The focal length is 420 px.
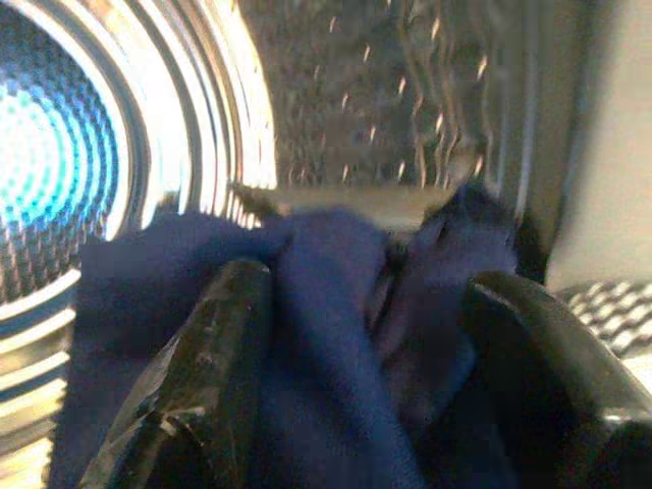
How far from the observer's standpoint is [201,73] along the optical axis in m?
0.474

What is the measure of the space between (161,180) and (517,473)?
1.686 ft

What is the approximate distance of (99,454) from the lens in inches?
2.15

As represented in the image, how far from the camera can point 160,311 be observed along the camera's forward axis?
0.100 meters

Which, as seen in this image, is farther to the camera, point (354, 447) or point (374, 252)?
point (374, 252)

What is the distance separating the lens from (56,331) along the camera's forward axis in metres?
0.424

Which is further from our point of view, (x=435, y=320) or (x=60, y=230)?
(x=60, y=230)

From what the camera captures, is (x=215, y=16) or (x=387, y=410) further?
(x=215, y=16)

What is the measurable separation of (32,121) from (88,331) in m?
0.449

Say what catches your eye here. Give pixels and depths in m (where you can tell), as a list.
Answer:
- steel drum [133, 142]: 0.491 m
- drum paddle [358, 201]
- dark blue garment [326, 336]: 0.085 m

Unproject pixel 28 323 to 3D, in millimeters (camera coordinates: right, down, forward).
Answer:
(-309, 81, 427)

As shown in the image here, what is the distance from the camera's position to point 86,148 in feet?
1.542

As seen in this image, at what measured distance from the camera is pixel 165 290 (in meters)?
0.100

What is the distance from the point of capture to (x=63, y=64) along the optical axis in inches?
17.19

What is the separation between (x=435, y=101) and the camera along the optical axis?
295 millimetres

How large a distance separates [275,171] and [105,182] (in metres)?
0.200

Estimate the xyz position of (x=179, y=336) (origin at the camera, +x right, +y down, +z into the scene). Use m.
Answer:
(-0.024, 0.015, 0.068)

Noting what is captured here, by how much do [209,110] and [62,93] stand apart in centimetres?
15.1
